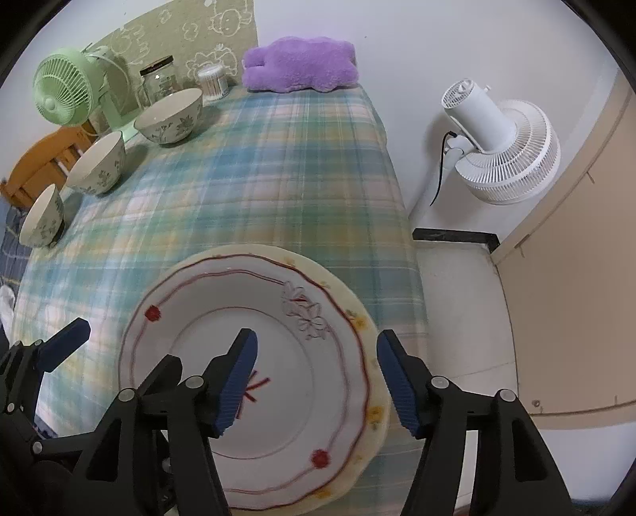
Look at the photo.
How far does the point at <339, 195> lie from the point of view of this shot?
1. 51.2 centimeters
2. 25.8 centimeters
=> 2
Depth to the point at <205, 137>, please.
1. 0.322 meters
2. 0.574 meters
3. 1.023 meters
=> 1
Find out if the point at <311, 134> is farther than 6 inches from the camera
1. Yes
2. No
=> 1
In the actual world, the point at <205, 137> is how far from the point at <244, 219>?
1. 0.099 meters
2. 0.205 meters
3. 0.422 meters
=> 2
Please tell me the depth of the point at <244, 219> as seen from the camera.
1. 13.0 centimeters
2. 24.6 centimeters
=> 2
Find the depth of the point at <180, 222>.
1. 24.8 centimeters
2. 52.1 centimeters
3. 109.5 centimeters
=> 1
